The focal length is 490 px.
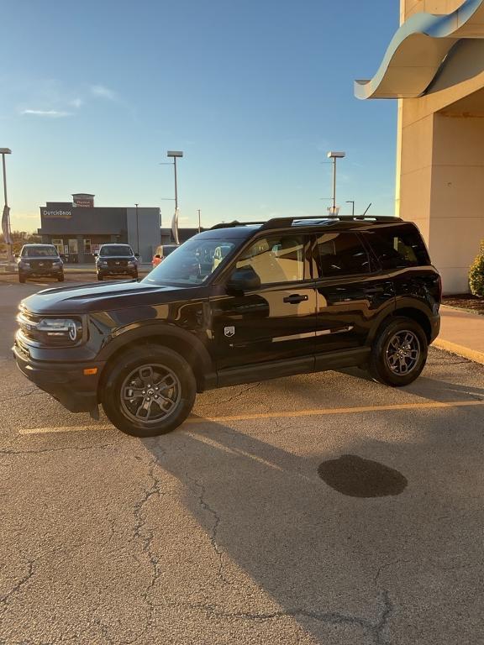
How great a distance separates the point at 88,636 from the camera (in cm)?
216

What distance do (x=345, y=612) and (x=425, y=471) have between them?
1714mm

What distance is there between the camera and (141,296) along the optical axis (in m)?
4.33

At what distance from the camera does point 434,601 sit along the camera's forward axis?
235 centimetres

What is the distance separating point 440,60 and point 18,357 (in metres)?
11.5

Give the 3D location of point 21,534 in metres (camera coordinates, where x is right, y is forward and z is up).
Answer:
(-1.32, 2.94, -1.27)

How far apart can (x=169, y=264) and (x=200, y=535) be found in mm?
3244

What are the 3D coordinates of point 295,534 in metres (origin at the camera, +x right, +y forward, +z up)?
(0.32, 2.93, -1.27)

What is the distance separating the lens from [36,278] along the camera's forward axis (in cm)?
2481

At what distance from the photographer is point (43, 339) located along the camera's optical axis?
4.18m

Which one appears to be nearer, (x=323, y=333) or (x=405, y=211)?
(x=323, y=333)

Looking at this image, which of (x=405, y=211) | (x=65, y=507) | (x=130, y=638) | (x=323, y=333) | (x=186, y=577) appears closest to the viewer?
(x=130, y=638)

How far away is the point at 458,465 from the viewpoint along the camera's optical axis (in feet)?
12.5

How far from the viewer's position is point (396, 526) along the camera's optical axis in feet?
9.87

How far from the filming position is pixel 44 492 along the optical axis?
3430 millimetres

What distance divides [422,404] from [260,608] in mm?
3492

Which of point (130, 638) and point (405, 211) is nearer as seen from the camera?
point (130, 638)

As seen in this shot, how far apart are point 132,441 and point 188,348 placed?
95 cm

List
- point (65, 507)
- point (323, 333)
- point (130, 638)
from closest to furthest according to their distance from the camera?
point (130, 638), point (65, 507), point (323, 333)

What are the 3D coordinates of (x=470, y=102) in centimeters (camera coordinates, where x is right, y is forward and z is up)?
(537, 1150, 519)

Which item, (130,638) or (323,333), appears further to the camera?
(323,333)

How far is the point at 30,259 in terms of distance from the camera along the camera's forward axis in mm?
23109

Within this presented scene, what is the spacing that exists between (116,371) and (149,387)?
0.35 meters
